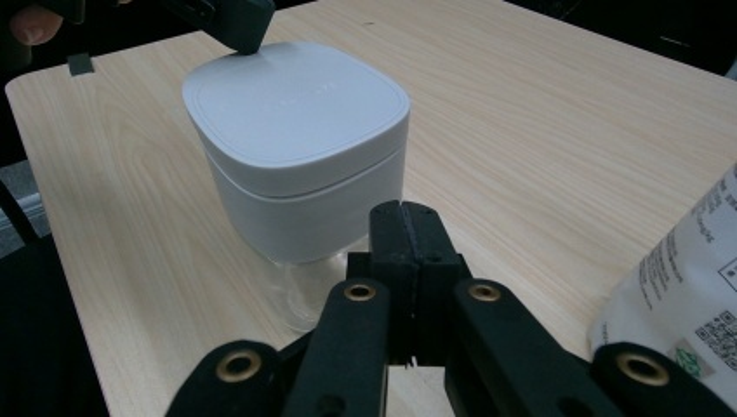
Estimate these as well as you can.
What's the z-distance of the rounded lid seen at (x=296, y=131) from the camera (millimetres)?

129 millimetres

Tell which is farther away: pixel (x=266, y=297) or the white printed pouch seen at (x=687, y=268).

Pixel (x=266, y=297)

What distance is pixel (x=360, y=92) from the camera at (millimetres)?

147 millimetres

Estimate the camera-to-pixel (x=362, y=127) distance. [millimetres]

131 millimetres

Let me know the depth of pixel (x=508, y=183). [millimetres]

281 millimetres

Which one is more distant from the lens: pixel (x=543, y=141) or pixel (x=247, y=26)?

Pixel (x=543, y=141)

